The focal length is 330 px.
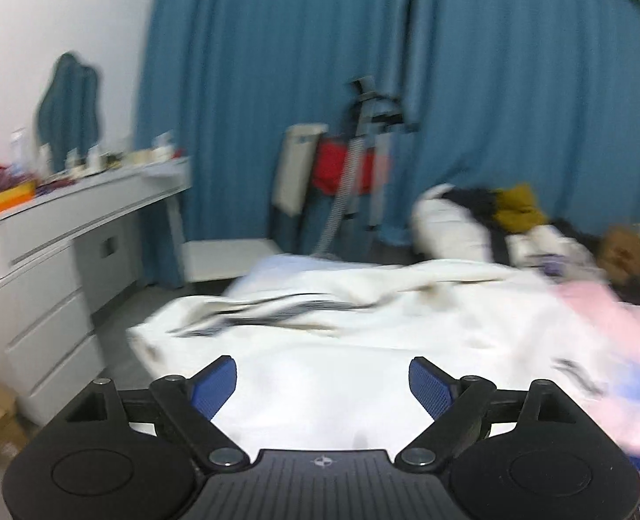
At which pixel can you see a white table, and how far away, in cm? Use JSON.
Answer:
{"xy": [79, 223], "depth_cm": 89.7}

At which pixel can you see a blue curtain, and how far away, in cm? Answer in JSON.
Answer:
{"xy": [276, 87], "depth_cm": 150.5}

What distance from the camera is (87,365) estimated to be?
37.27 inches

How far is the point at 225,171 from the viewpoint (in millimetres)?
1691

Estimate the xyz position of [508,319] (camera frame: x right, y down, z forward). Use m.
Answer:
(0.382, 0.116, 0.582)

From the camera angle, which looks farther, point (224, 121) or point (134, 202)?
point (224, 121)

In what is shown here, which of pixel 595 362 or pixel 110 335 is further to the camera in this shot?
pixel 110 335

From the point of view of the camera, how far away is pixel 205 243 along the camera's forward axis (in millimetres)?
1501

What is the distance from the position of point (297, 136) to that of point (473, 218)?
83.5 cm

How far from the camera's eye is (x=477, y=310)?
0.592 metres

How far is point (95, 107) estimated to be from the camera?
3.846 ft

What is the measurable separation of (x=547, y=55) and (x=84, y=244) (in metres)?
2.641

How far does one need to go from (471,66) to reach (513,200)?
72.4 cm

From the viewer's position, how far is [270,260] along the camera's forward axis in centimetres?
76.7

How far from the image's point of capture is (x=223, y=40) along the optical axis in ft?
4.622

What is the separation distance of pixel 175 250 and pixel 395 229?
1.243m

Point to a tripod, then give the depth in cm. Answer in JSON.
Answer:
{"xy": [380, 160], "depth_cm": 137.2}

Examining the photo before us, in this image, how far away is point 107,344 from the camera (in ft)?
4.520

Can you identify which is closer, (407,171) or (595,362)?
(595,362)

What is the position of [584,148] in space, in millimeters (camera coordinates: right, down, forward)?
(1457, -655, 1313)
